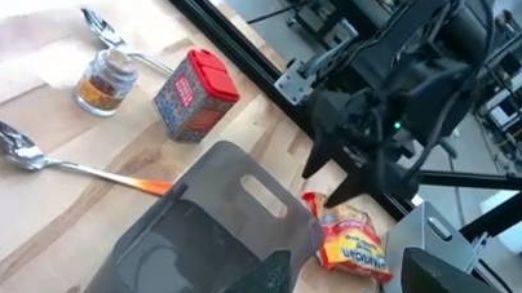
The small spice jar at <107, 80>, length end to end? Use m. 0.064 m
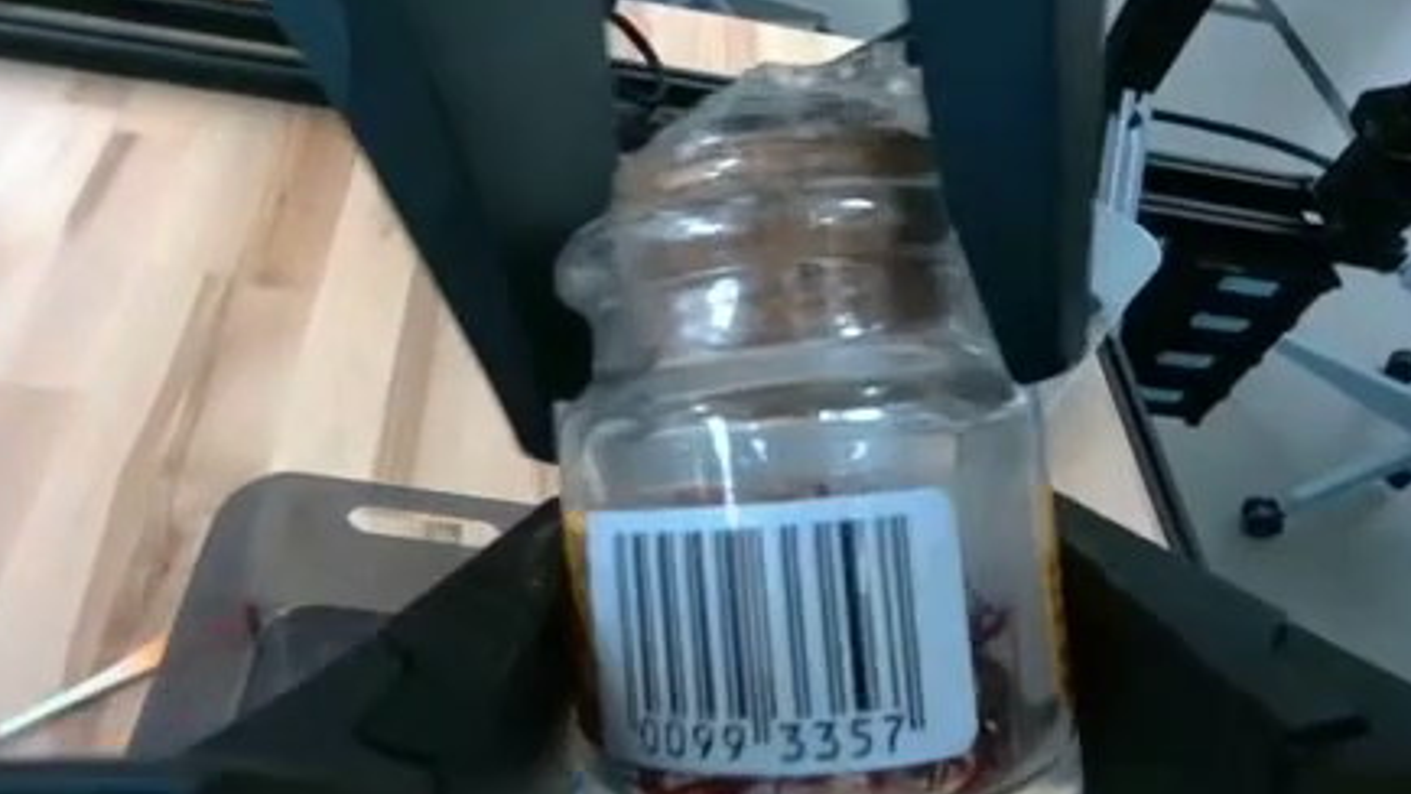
The barcode label, length end to end? Use m. 0.027 m
